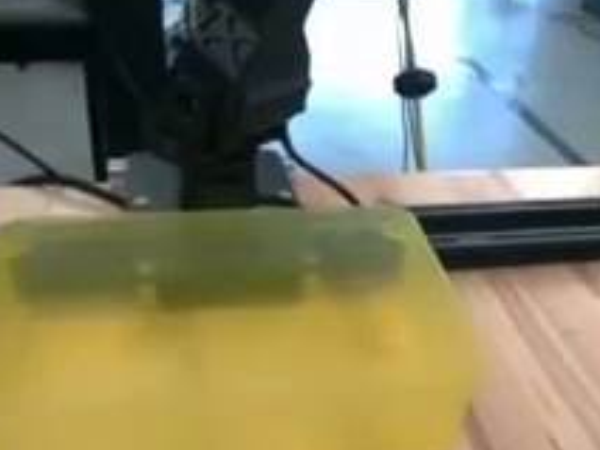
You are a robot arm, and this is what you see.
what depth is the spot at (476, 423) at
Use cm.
Approx. 50.5 centimetres.
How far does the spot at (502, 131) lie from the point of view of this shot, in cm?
Approx. 330.3 centimetres.
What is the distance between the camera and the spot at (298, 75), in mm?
Approx. 595 millimetres.
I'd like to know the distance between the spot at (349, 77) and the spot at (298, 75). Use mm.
Approx. 2982 millimetres.
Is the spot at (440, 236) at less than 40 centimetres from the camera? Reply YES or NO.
NO.
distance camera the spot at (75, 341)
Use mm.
Approx. 577 millimetres.
